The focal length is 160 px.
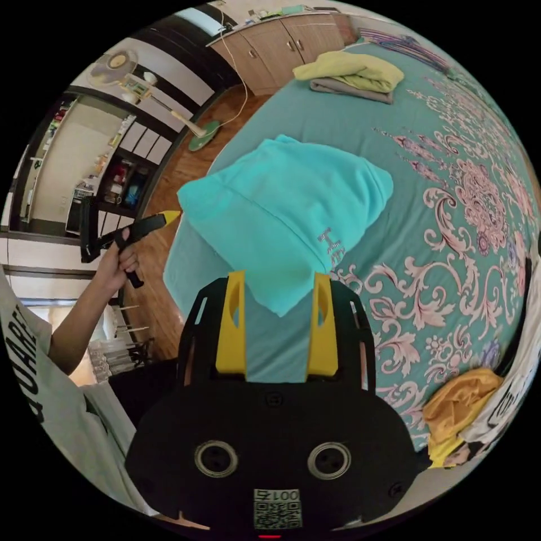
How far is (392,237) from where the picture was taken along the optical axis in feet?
0.679

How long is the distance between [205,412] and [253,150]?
460mm

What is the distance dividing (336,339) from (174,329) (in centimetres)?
180.7

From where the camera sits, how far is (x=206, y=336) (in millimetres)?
71

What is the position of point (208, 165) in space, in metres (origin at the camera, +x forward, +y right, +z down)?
(1.210, -0.606, -1.048)

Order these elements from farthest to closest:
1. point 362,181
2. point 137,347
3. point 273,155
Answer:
1. point 137,347
2. point 273,155
3. point 362,181

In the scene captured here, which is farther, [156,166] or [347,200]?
[156,166]

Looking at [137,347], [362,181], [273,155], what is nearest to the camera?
[362,181]

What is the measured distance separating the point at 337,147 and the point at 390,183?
14.6 centimetres

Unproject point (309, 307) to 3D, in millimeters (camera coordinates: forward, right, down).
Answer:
(253, 60, 49)

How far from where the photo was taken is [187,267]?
388mm

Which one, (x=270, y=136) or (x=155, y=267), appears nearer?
(x=270, y=136)

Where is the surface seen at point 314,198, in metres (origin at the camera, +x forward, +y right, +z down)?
(0.206, 0.059, -0.111)

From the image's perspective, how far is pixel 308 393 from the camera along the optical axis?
0.046 meters

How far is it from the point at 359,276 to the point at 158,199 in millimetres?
2325

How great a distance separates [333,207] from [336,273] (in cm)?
10.2

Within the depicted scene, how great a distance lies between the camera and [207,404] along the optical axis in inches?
1.63

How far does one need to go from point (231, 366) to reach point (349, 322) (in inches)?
2.47

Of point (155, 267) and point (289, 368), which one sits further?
point (155, 267)

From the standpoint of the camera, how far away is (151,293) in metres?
1.627

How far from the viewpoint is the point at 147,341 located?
162.2 cm

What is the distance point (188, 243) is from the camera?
15.44 inches

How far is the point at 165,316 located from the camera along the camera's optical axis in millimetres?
1498
